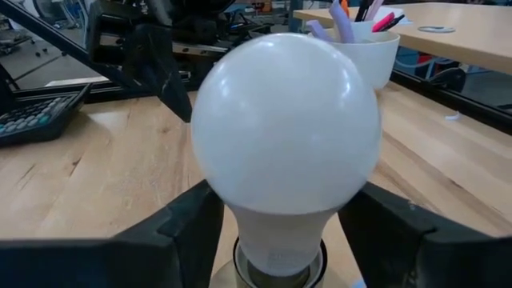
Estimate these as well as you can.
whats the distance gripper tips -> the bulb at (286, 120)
approximately 5.3 cm

